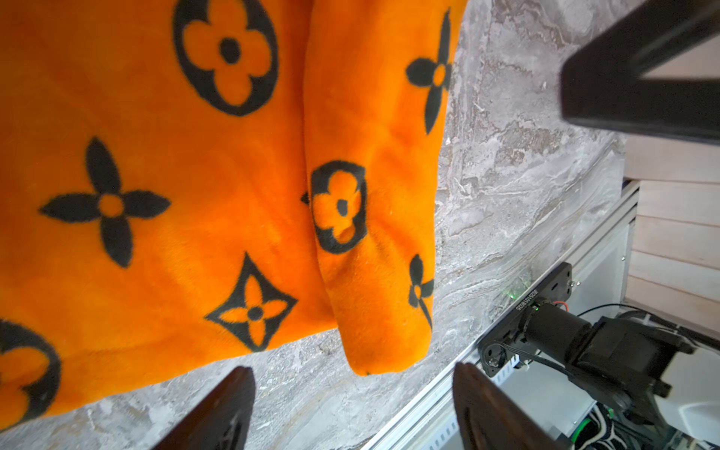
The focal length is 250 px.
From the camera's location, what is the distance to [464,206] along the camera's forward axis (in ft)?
0.850

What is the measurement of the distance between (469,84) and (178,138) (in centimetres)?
22.6

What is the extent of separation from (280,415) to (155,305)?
0.490 ft

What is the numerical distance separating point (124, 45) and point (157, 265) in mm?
101

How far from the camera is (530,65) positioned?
9.80 inches

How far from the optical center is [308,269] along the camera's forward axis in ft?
0.595

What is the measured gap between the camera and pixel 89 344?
0.134 m

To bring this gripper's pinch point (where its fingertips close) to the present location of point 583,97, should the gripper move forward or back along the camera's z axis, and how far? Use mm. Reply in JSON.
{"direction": "back", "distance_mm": 27}

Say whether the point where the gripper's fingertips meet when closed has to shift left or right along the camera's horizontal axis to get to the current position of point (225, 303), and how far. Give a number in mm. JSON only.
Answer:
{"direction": "left", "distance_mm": 84}

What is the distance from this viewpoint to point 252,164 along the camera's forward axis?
150mm

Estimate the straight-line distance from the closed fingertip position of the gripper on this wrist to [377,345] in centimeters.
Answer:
6.7

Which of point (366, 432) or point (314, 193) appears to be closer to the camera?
point (314, 193)

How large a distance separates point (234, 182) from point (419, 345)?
0.498 feet

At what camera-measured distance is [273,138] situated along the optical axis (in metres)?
0.151

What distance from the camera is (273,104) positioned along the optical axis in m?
0.146

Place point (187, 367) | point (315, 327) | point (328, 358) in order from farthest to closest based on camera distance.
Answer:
point (328, 358) → point (315, 327) → point (187, 367)

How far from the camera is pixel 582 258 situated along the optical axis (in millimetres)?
412

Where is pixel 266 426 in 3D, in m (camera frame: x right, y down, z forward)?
(-0.079, 0.165, 0.220)

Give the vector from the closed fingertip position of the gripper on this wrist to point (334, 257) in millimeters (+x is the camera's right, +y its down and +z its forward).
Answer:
(-14, -31, 66)

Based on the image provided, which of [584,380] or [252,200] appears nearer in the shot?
[252,200]

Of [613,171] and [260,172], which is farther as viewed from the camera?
[613,171]

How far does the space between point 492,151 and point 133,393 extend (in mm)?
347

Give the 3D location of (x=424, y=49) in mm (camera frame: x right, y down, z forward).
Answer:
(36, -87, 133)

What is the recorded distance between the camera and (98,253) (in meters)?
0.128

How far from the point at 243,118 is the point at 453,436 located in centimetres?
46.1

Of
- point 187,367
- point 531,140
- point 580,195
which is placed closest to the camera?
point 187,367

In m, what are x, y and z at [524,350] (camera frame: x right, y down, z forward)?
(0.244, 0.169, 0.364)
